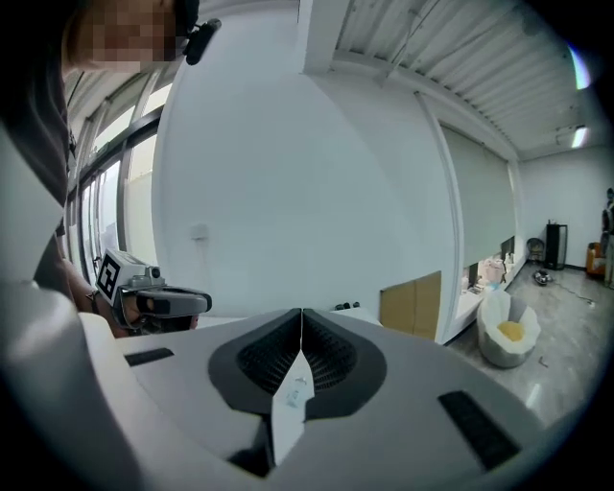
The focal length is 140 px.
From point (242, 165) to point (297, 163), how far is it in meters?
0.33

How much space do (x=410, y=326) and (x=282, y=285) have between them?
101.9 cm

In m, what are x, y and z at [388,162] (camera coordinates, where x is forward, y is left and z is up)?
(0.818, -0.571, 0.534)

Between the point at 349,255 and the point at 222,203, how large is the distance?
0.81 metres

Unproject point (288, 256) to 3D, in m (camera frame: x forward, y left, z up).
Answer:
(0.805, 0.084, -0.082)

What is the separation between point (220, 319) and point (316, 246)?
68.2cm

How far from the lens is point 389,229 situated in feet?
2.76

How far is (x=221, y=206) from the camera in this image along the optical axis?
761mm

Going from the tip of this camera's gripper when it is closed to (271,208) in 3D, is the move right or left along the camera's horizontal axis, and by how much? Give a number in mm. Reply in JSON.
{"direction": "left", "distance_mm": 166}

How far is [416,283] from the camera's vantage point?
2.818 feet

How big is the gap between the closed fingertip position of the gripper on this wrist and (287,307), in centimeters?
79.6

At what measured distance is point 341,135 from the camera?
2.572 feet

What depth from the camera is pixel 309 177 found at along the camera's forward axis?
787mm

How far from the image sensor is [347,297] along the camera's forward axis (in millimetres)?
844

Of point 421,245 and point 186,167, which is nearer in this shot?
point 186,167

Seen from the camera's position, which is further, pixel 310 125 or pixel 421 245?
pixel 421 245

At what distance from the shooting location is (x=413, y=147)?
830mm

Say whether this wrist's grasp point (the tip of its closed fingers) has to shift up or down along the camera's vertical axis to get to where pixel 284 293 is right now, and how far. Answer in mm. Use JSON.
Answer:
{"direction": "down", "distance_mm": 253}

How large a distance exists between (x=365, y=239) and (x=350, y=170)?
43.0 centimetres

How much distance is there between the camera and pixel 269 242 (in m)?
0.79

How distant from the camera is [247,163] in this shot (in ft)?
2.48

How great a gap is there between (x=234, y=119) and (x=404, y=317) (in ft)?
5.92

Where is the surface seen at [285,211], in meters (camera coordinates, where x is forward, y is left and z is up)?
(0.789, 0.099, 0.170)

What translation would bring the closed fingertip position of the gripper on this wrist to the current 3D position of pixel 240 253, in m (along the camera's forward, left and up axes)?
(0.679, 0.352, -0.014)
